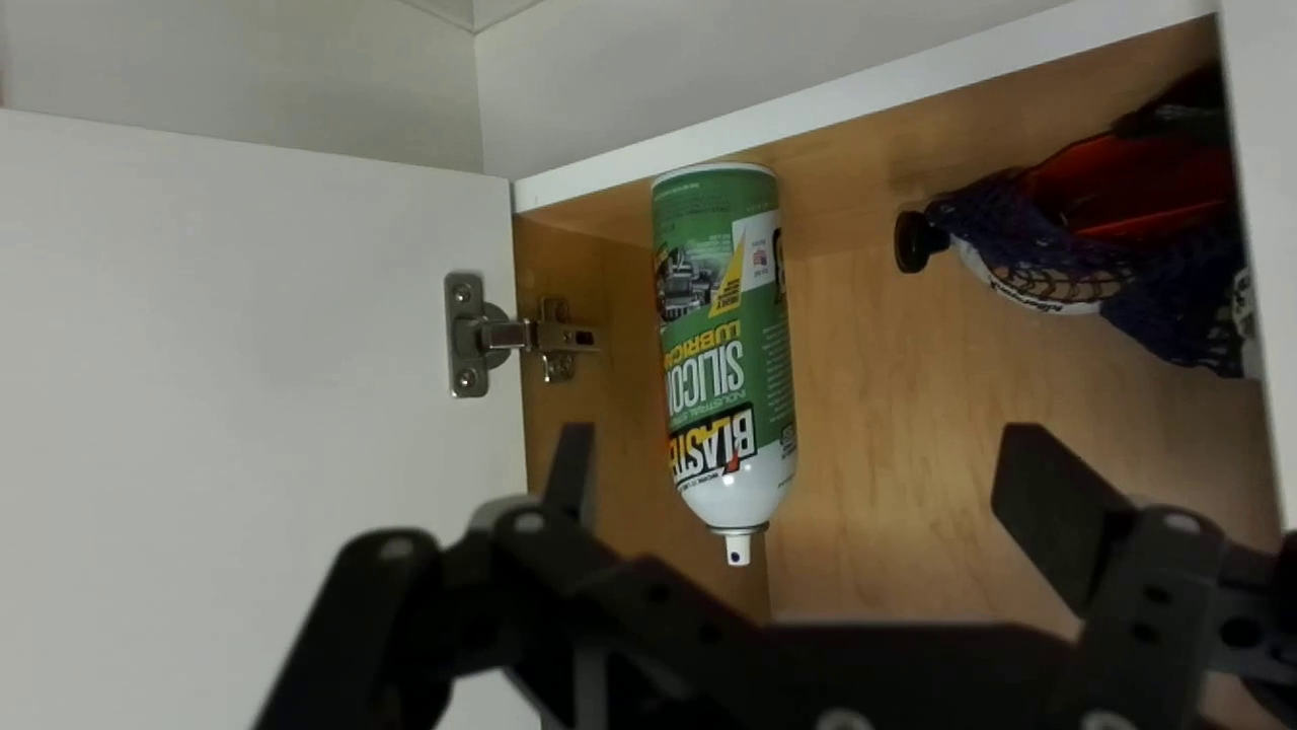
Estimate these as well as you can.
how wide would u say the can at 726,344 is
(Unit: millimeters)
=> 63mm
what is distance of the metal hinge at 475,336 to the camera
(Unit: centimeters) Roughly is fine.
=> 40cm
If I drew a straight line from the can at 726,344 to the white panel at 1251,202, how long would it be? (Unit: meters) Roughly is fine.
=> 0.20m
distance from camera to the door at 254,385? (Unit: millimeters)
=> 331mm
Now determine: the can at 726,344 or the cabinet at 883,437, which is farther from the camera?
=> The cabinet
